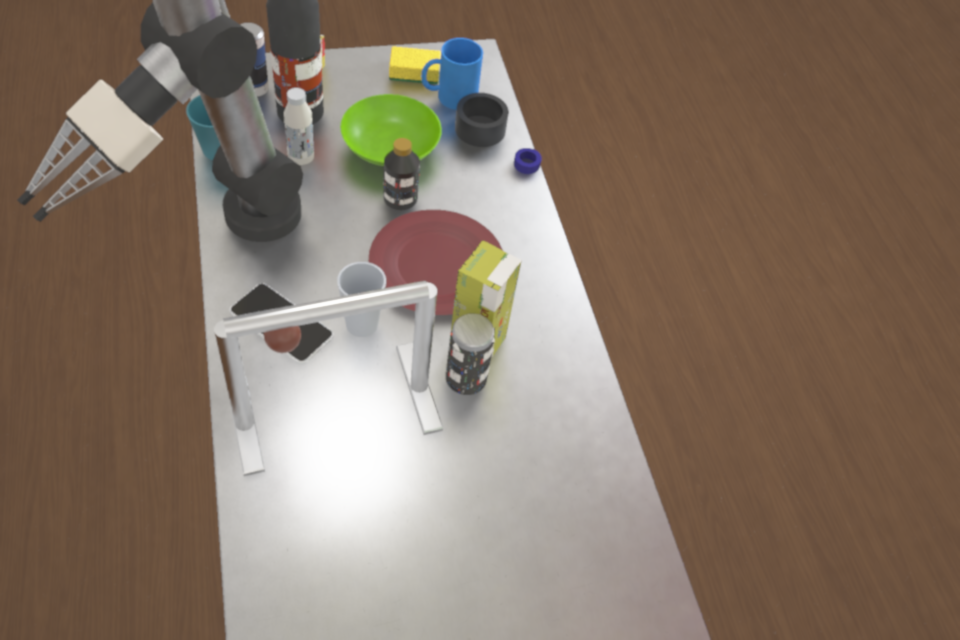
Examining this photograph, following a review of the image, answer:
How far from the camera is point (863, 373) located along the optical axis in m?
2.665

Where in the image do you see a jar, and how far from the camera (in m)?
(469, 354), 1.351 m

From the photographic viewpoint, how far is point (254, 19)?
10.957 feet

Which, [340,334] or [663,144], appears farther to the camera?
[663,144]

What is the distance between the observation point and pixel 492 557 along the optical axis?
129.2cm

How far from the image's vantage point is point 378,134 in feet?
5.772

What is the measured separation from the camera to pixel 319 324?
148.5 cm

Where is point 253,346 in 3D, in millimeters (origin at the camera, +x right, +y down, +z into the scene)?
(-350, 41, 1459)

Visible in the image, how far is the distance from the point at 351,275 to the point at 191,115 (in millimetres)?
462

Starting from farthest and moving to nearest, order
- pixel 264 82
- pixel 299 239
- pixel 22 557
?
pixel 22 557, pixel 264 82, pixel 299 239

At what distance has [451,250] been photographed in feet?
5.275

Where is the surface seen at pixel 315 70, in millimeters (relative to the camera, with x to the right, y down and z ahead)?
(-292, -443, 1675)

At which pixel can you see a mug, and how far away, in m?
[456, 74], 1.759 m

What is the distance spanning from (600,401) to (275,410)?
49.3 centimetres

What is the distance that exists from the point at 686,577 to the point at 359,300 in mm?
589

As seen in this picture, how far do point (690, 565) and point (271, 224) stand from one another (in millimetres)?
1338

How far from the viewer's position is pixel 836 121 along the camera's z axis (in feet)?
10.872

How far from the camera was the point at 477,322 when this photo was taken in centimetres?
136.2

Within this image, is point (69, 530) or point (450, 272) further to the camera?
point (69, 530)
